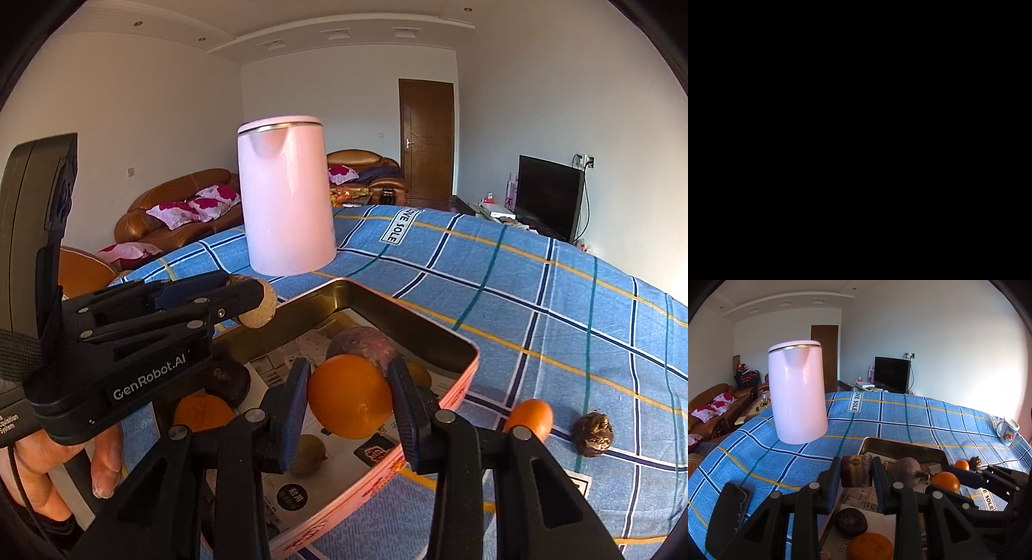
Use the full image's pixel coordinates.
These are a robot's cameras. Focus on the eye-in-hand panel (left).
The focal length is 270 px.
Operator: Distance from camera to pixel (x=503, y=255) minus distance to the orange at (x=349, y=396): what is it? Tell me briefly.
Robot: Approximately 8.3 inches.
Operator: What is the depth value of pixel (x=450, y=134)? Tell me briefly.
Robot: Approximately 136.3 inches.
Operator: How do pixel (x=293, y=366) and the tray at (x=431, y=331) compare, which is closer to the camera? Tell me briefly.
Robot: That would be pixel (x=293, y=366).
Operator: Pixel (x=351, y=342) is how far from the camera? Tell me briefly.
Robot: Its depth is about 6.8 inches.
Operator: ok so pixel (x=497, y=216) and pixel (x=217, y=98), which one is further away from the camera in this shot
Tell me briefly.
Robot: Pixel (x=217, y=98) is the more distant one.
Operator: At what distance from the camera does pixel (x=350, y=424) appear? Tell me briefly.
Robot: Somewhere near 3.9 inches.
